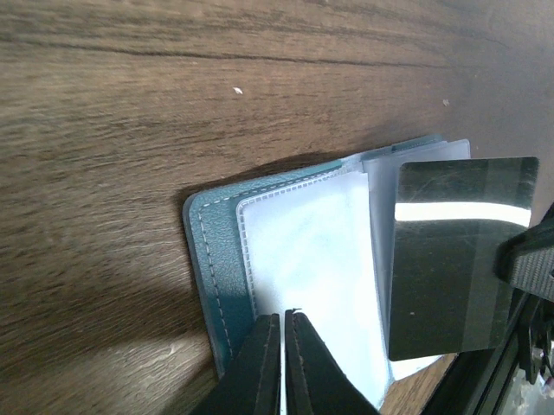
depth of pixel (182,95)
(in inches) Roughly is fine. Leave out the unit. 3
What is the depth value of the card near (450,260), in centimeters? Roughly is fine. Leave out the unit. 13
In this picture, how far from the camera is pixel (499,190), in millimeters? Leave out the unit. 128
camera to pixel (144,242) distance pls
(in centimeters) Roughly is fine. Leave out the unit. 8
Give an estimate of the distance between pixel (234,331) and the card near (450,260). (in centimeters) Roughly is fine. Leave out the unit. 9
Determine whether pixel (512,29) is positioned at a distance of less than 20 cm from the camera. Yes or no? No.
